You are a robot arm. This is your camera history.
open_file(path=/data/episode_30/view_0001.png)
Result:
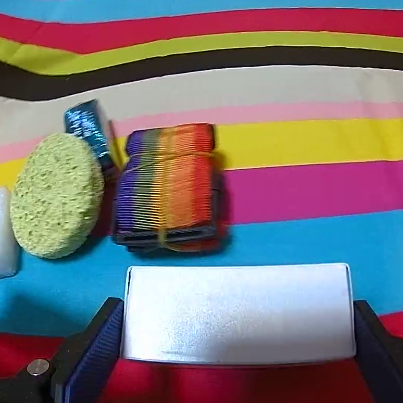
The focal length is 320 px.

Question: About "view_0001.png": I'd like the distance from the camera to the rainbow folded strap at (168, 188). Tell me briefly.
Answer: I'd estimate 16.4 cm.

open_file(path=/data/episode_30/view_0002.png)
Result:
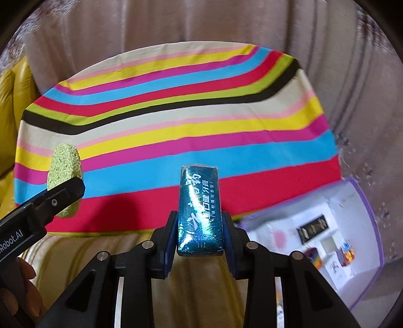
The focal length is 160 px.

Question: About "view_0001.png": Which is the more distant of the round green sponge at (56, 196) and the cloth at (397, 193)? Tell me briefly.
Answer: The cloth is more distant.

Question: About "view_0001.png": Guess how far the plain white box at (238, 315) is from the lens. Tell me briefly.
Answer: I'd say 10.3 cm.

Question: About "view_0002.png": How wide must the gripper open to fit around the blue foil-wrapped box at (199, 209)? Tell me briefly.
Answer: Maybe 3.1 cm.

